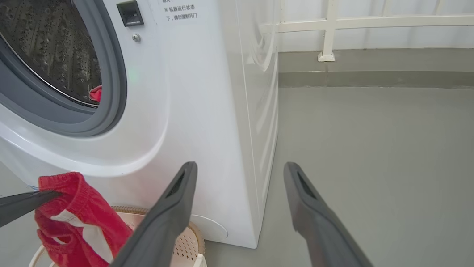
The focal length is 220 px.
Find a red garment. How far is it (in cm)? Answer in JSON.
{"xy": [79, 222], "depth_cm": 26.0}
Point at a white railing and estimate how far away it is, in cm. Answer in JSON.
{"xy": [332, 23], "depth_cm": 84.8}
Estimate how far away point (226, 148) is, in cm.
26.8
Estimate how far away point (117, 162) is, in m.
0.38
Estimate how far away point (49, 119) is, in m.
0.37
